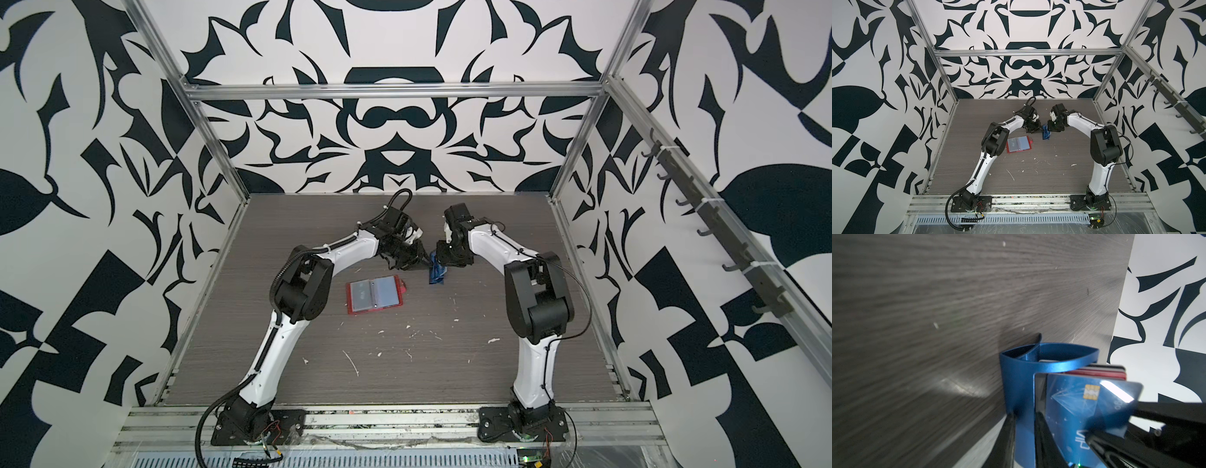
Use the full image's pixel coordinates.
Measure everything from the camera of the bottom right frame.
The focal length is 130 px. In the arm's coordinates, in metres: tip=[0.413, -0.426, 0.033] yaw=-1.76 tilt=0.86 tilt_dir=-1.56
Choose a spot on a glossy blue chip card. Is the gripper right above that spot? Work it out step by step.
Glossy blue chip card: pixel (1071, 412)
Going straight down, the gripper lands at: (1020, 422)
Error right in the picture ≈ 0.015 m
Error up in the picture ≈ 0.016 m
Picture right, in the arm's axes = (cos(yaw), sin(yaw)) = (cos(-1.76), sin(-1.76)) = (-0.188, -0.982)
Picture up, in the arm's axes = (-sin(yaw), cos(yaw)) = (0.982, -0.188)
Move = error right × picture right + error up × picture up = 0.015 × (-0.188, -0.982) + 0.016 × (0.982, -0.188) = (0.013, -0.018) m
Target = tip + move = (0.413, -0.426) + (0.013, -0.018) = (0.426, -0.444) m
Distance to move = √(0.013² + (-0.018)²) = 0.022 m
Lined up (within 0.02 m)? 0.022 ≥ 0.02, so no
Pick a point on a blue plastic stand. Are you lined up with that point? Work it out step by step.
Blue plastic stand: pixel (1014, 379)
Going straight down, the gripper lands at: (1020, 422)
Error right in the picture ≈ -0.007 m
Error up in the picture ≈ 0.037 m
Picture right, in the arm's axes = (cos(yaw), sin(yaw)) = (cos(-1.76), sin(-1.76)) = (-0.188, -0.982)
Picture up, in the arm's axes = (-sin(yaw), cos(yaw)) = (0.982, -0.188)
Move = error right × picture right + error up × picture up = -0.007 × (-0.188, -0.982) + 0.037 × (0.982, -0.188) = (0.038, 0.000) m
Target = tip + move = (0.413, -0.426) + (0.038, 0.000) = (0.451, -0.426) m
Distance to move = √(0.038² + 0.000²) = 0.038 m
Lined up (within 0.02 m)? 0.038 ≥ 0.02, so no
